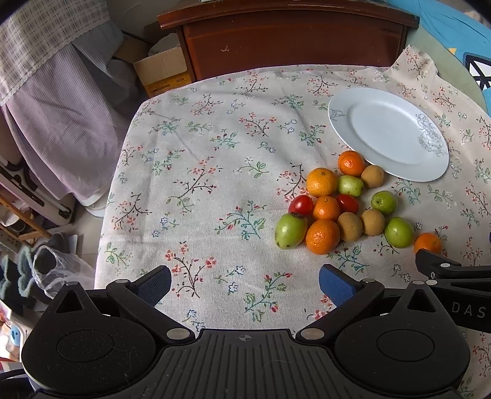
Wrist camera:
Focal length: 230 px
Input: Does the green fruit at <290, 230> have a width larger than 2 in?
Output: No.
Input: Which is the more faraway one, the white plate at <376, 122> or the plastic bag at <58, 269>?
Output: The plastic bag.
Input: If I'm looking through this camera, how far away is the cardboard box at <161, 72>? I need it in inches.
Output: 17 in.
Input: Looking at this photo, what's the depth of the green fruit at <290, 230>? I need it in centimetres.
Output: 20 cm.
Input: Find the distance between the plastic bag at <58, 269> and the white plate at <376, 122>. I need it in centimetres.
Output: 72 cm.
